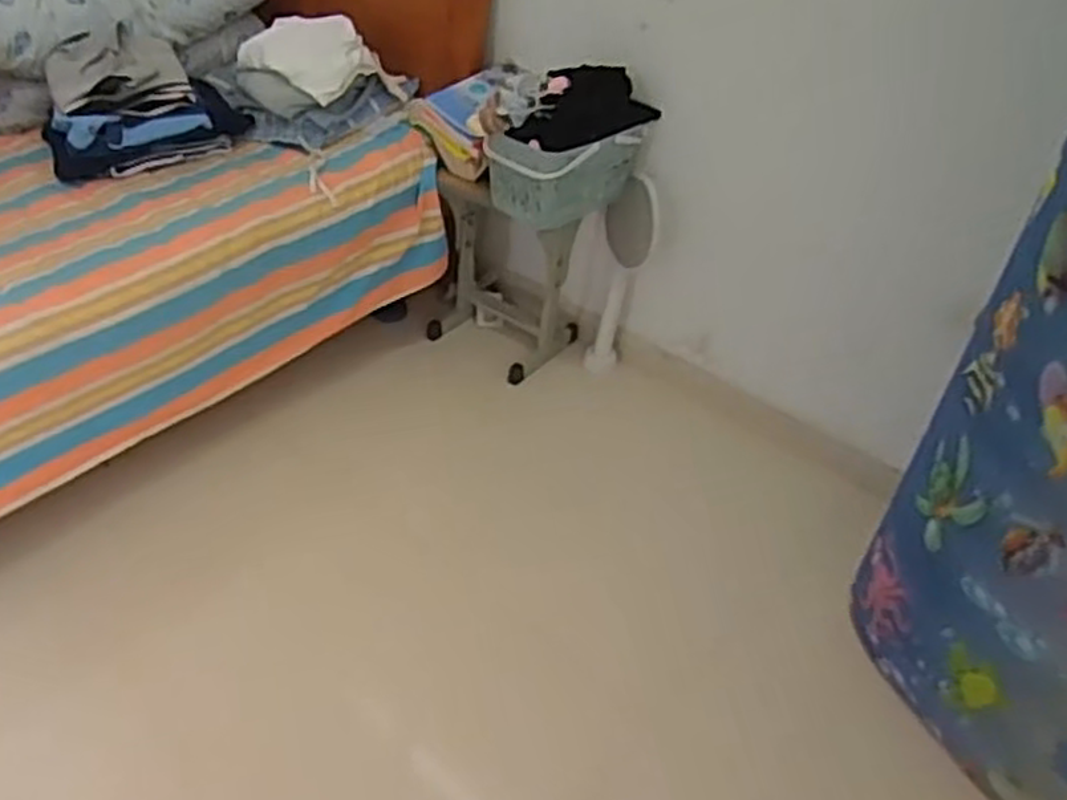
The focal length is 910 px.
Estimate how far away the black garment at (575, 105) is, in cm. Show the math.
Endpoints: (505, 132), (632, 90)
Physical size ≈ 27.4 cm
Apparent size = √((632 - 505)² + (132 - 90)²) = 134 px
Distance = focal length × physical size / apparent size = 910 × 27.4 / 134 = 186.1 cm
